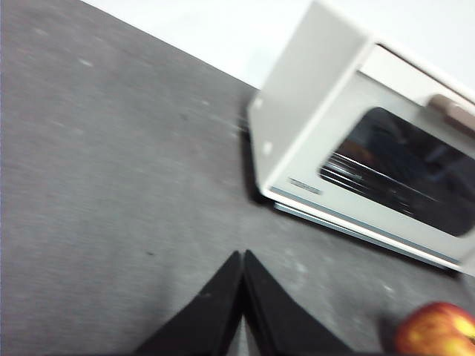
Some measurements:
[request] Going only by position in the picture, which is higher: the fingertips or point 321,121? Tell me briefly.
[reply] In the picture, point 321,121 appears higher than the fingertips.
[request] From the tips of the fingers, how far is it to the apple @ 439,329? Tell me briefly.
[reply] Right now, the apple @ 439,329 is 0.24 m from the gripper tips.
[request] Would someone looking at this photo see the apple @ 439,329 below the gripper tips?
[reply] Yes.
